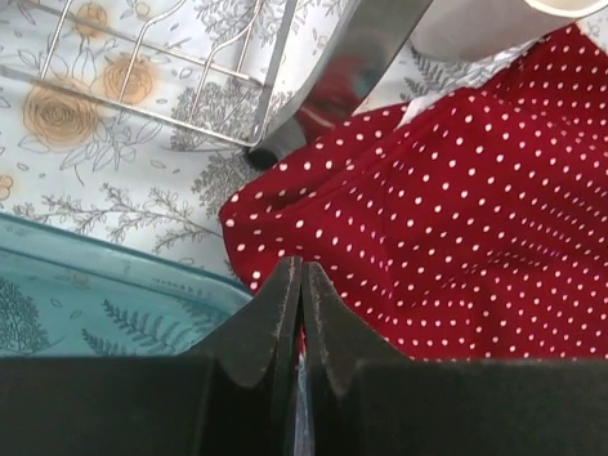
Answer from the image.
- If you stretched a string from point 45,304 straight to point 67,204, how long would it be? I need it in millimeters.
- About 57 millimeters apart.
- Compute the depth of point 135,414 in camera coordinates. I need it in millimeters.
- About 32 millimeters from the camera.
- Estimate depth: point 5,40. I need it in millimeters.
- It's 273 millimeters away.
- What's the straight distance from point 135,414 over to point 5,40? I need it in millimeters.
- Around 308 millimeters.
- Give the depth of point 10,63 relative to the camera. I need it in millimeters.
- Depth: 274 millimeters.
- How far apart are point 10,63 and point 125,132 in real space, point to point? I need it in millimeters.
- About 70 millimeters apart.
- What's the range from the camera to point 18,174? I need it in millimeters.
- Somewhere near 277 millimeters.
